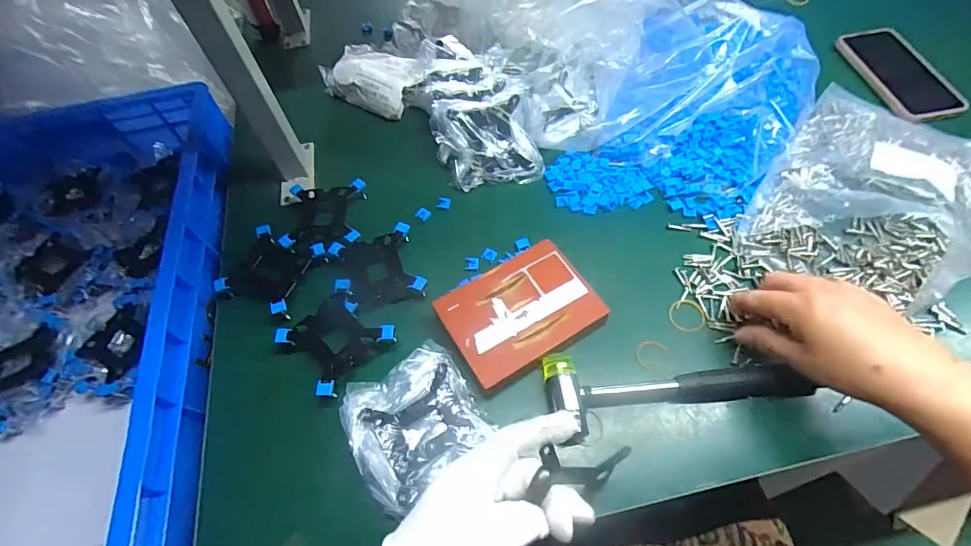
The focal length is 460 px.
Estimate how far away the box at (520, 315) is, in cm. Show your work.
Edge pixels: (457, 349), (579, 273)
Real size ~ 13.9 cm
Apparent size = sqrt((579 - 457)**2 + (349 - 273)**2) = 144 px
Depth = focal length * real size / apparent size = 460 * 13.9 / 144 = 44.4 cm
